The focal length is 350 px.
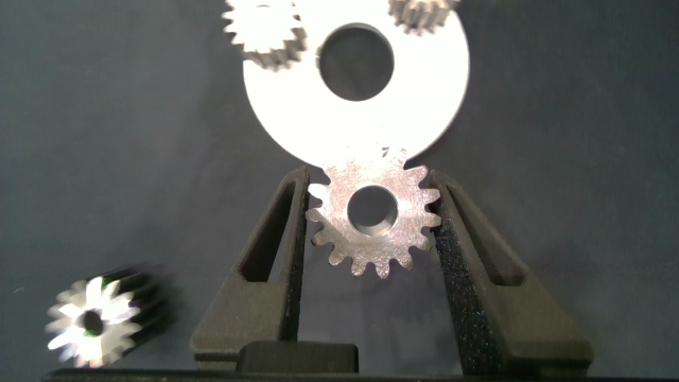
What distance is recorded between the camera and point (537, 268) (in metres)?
0.221

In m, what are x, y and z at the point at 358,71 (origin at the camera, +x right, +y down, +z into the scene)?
(0.012, -0.077, 0.223)

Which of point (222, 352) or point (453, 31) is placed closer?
point (222, 352)

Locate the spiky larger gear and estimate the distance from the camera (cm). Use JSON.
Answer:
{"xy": [101, 316], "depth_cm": 19.4}

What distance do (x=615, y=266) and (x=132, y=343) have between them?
0.302m

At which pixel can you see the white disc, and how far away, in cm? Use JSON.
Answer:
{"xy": [425, 96], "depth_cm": 21.5}

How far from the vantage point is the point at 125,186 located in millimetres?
226

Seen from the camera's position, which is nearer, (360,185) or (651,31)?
(360,185)

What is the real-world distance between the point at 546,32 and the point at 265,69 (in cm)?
18.6

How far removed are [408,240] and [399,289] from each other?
12.8 centimetres

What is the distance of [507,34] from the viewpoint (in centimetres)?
22.5

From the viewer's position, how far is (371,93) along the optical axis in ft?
0.727

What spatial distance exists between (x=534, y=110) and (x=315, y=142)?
14.4 centimetres

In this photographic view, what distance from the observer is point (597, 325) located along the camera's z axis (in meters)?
0.220

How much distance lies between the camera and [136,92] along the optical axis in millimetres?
227

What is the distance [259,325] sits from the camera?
0.067m

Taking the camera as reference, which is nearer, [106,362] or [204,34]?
[106,362]

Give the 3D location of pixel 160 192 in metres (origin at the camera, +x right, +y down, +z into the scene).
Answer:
(-0.117, 0.001, 0.225)

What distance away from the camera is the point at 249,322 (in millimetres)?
67
